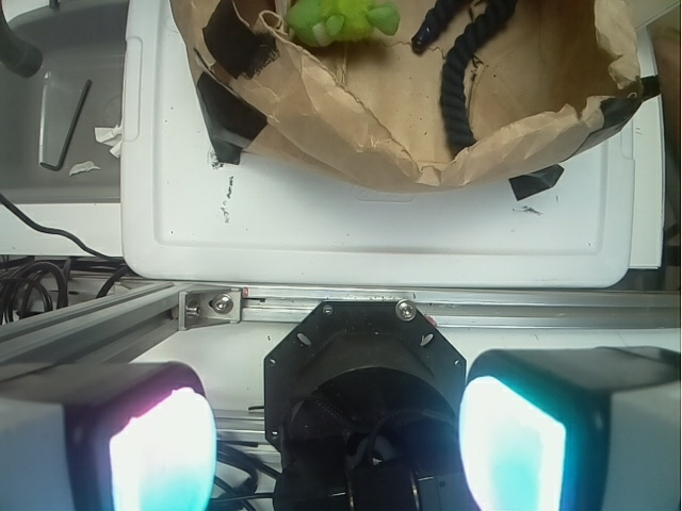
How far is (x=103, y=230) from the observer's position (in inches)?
11.54

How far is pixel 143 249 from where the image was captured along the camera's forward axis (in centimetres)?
28.4

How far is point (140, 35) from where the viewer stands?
0.904ft

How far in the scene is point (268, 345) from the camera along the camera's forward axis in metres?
0.296

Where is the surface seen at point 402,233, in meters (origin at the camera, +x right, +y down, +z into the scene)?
(0.062, -0.021, 0.276)

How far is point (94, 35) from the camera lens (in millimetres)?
292

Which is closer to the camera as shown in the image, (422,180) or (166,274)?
(422,180)

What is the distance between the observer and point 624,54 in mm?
157

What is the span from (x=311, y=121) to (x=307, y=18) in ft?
0.436

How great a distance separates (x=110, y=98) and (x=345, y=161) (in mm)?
253

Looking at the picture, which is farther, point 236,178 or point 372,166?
point 236,178

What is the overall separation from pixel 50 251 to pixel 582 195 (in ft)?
1.496

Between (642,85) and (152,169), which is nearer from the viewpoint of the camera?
(642,85)

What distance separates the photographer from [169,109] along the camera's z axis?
0.916 ft

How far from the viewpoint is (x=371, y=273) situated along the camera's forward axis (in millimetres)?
276

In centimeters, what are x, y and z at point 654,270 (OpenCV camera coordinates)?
(28.3, 0.9, 27.5)

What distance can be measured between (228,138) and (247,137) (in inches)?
0.79

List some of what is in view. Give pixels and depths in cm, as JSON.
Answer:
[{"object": "white tray", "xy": [362, 241], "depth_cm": 27.7}, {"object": "metal rail", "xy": [512, 310], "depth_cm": 27.6}]
